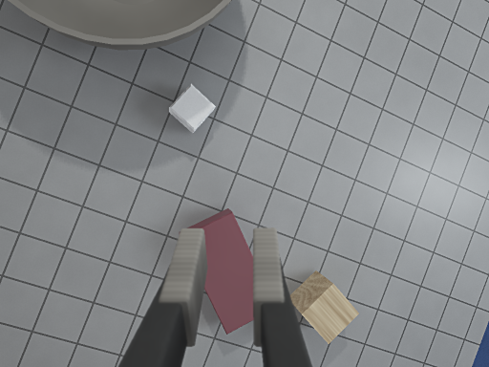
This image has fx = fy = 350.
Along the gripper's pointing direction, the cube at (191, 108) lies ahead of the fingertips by 12.3 cm.
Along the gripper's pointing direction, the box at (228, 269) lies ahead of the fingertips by 8.1 cm.
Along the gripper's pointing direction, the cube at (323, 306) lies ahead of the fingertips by 7.4 cm.
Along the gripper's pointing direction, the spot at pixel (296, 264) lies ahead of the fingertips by 10.9 cm.
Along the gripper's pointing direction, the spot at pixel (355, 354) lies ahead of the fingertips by 8.6 cm.
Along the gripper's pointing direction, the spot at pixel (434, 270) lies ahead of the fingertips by 12.9 cm.
